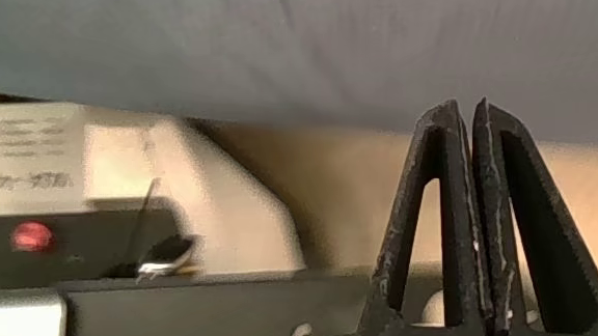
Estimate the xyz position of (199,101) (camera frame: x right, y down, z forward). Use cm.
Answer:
(-5.7, -4.0, 41.2)

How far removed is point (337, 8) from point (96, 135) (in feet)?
1.30

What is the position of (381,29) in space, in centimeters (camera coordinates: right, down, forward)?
(4.1, -6.8, 32.5)

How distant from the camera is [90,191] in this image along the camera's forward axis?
25.85 inches

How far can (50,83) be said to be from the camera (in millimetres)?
437

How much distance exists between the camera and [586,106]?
13.90 inches

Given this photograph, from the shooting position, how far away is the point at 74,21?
1.210 feet

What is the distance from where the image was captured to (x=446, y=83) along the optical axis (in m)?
0.36

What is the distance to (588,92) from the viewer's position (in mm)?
341

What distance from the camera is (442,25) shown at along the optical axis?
1.043 feet

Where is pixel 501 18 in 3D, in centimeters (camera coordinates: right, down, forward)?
(9.6, -7.2, 30.7)

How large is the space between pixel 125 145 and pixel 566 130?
16.37 inches

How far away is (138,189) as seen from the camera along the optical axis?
2.122ft

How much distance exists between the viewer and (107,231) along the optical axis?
2.142ft
